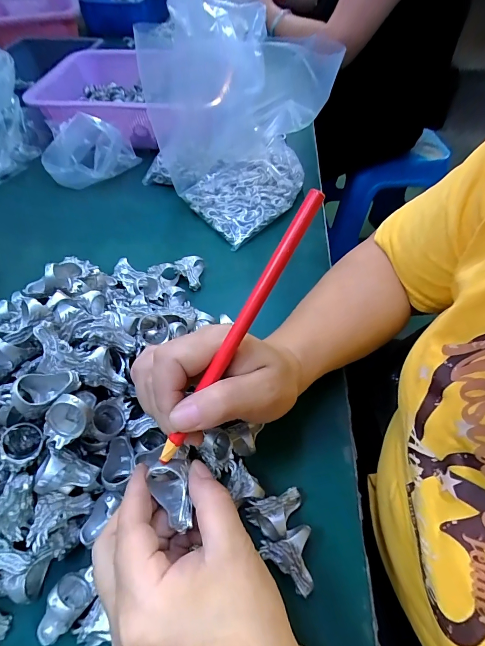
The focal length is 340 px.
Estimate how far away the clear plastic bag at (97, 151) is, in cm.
48.4
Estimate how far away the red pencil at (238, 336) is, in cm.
18.3
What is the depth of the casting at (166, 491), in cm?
19.4
